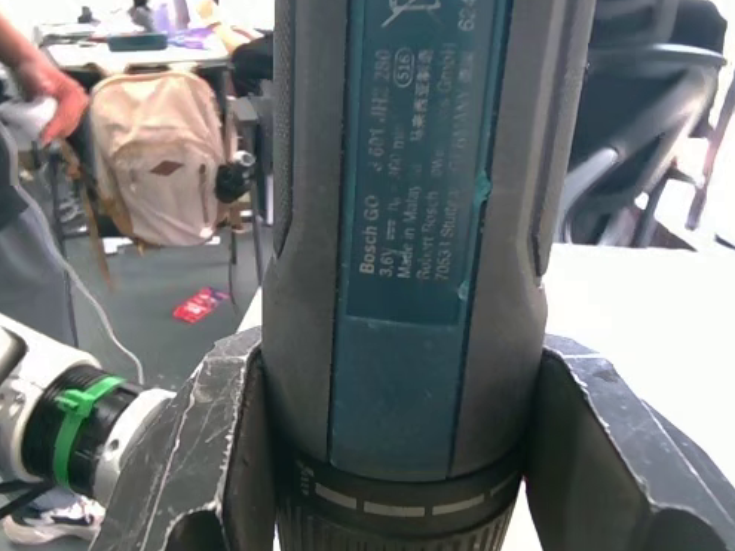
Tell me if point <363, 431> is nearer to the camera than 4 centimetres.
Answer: No
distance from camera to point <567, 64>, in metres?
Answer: 0.061
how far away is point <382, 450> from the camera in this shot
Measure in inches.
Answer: 2.8
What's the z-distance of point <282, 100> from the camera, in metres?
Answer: 0.063
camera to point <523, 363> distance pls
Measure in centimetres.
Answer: 7.2
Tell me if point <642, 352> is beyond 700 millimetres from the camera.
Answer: No
